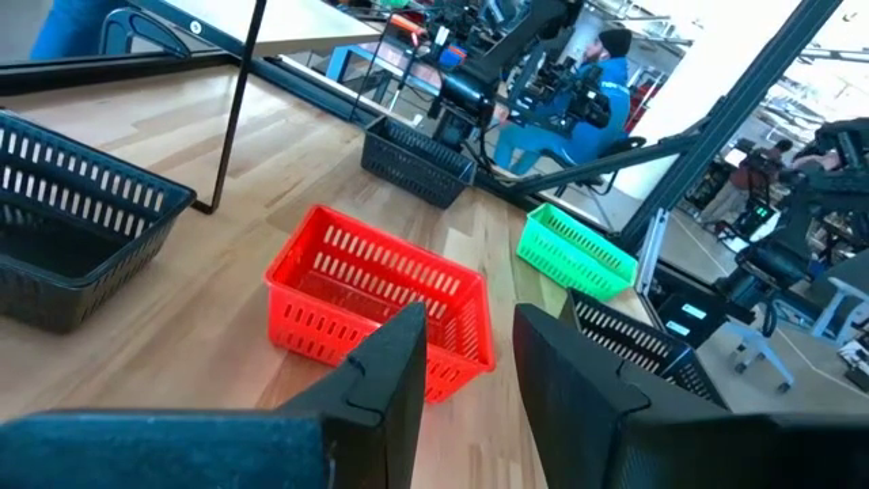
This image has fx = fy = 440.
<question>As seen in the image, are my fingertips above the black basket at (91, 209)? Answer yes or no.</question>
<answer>No</answer>
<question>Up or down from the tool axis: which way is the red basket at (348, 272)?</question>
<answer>Down</answer>
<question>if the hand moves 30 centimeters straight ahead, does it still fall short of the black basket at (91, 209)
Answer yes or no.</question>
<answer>No</answer>
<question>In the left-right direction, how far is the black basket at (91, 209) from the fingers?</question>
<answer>Left by 24.3 centimeters</answer>
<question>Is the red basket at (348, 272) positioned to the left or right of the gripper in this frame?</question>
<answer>Left</answer>
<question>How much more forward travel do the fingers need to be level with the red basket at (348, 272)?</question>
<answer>24.8 centimeters</answer>
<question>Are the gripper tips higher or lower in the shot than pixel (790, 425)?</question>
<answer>Higher</answer>
